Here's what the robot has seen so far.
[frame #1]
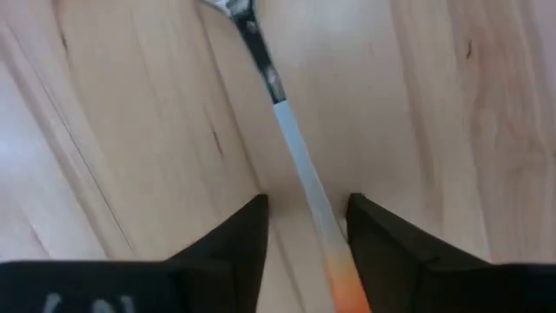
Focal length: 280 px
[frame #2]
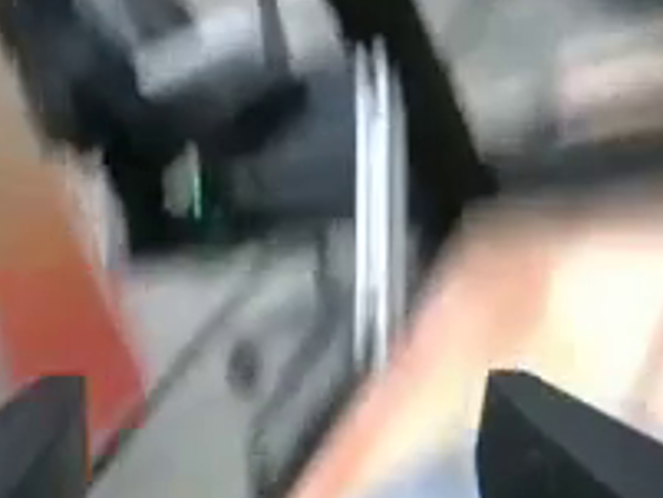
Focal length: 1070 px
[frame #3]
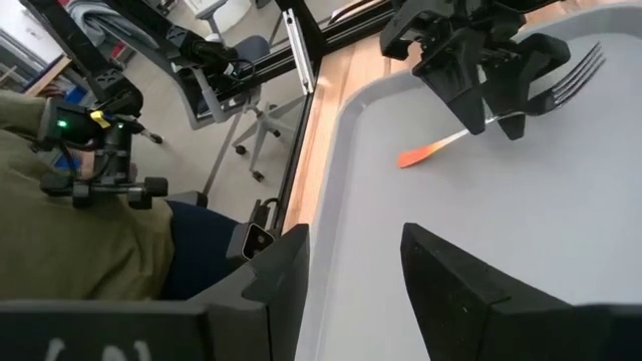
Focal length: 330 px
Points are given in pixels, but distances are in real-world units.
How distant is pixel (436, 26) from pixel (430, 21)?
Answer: 7 mm
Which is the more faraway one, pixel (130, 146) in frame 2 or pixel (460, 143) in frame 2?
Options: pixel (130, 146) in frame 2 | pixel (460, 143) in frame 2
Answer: pixel (130, 146) in frame 2
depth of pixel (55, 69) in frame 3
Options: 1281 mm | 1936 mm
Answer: 1936 mm
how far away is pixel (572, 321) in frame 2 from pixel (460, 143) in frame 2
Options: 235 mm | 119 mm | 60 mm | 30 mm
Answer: 119 mm
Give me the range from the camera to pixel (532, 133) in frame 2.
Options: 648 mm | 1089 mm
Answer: 648 mm
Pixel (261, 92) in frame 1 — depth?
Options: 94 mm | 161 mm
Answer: 94 mm
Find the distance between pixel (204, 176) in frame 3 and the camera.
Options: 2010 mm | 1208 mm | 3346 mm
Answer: 2010 mm
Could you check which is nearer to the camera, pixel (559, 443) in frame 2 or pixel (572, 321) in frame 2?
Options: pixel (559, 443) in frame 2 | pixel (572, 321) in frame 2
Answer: pixel (559, 443) in frame 2
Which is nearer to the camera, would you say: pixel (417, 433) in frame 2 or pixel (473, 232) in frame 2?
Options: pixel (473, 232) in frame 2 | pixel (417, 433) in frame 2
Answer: pixel (417, 433) in frame 2
